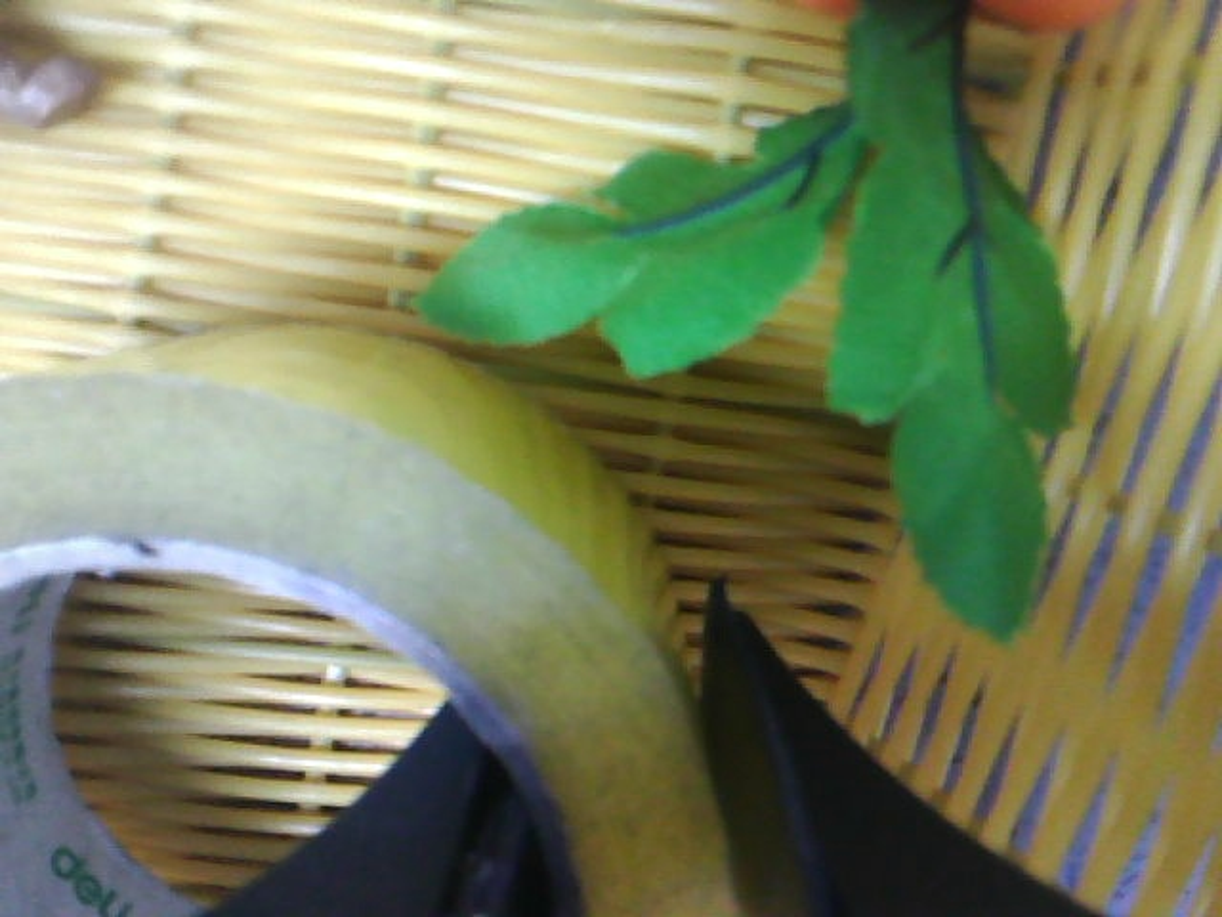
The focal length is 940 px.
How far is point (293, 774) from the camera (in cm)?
14.9
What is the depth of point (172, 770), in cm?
14.6
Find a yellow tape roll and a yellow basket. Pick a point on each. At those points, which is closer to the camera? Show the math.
Yellow tape roll: at (354, 476), depth ≈ 8.1 cm
Yellow basket: at (277, 161), depth ≈ 13.1 cm
Comparison: 8.1 < 13.1
Answer: yellow tape roll
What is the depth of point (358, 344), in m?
0.107
